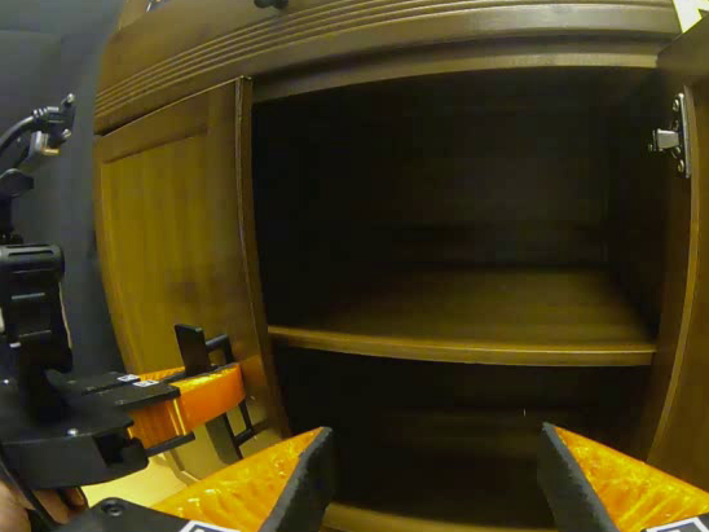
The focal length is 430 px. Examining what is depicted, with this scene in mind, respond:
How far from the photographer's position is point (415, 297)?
1.424 ft

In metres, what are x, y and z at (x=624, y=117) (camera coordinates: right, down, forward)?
(0.268, -0.176, 0.332)

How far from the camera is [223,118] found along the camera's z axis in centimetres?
28.7

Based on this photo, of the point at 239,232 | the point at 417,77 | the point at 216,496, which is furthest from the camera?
the point at 239,232

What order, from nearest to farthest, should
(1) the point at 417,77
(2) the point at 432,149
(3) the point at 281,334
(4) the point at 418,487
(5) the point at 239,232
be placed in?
(1) the point at 417,77 < (5) the point at 239,232 < (3) the point at 281,334 < (4) the point at 418,487 < (2) the point at 432,149

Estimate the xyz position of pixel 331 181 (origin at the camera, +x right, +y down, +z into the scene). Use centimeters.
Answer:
(-4.0, -15.5, 66.8)

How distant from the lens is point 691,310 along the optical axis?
176mm

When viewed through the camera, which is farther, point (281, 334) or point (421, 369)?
point (421, 369)

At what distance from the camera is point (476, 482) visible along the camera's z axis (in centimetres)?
45.5

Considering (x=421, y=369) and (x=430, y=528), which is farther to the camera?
(x=421, y=369)

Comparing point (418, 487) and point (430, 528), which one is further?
point (418, 487)

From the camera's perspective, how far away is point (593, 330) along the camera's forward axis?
0.279m

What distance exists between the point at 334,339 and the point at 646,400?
251 millimetres

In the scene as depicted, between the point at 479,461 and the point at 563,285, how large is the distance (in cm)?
30.4

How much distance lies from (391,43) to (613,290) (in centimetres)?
35.0

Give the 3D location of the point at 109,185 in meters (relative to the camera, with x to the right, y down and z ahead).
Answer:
(-0.259, -0.090, 0.369)

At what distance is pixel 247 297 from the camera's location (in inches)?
11.95

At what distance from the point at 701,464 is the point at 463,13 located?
0.334 metres

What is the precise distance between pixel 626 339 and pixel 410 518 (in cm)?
34.5

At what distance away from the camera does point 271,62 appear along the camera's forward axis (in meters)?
0.272

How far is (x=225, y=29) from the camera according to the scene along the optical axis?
0.287 meters

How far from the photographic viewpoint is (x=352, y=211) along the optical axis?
0.667 m

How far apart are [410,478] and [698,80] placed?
0.565 metres
